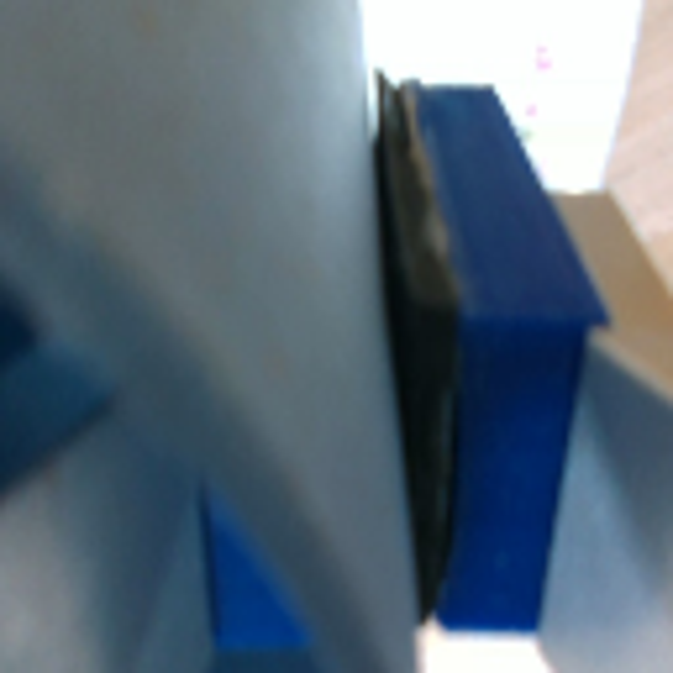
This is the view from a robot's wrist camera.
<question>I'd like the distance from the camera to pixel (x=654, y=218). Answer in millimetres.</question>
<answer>Approximately 225 millimetres</answer>
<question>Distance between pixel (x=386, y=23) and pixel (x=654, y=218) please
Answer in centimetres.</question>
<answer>Approximately 10.9 centimetres</answer>
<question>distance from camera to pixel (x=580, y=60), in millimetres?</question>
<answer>Approximately 193 millimetres</answer>
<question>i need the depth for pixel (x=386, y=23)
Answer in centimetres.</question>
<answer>Approximately 18.8 centimetres</answer>
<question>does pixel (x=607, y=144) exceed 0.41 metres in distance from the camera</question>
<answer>No</answer>
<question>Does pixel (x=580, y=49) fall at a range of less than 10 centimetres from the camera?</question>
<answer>No</answer>
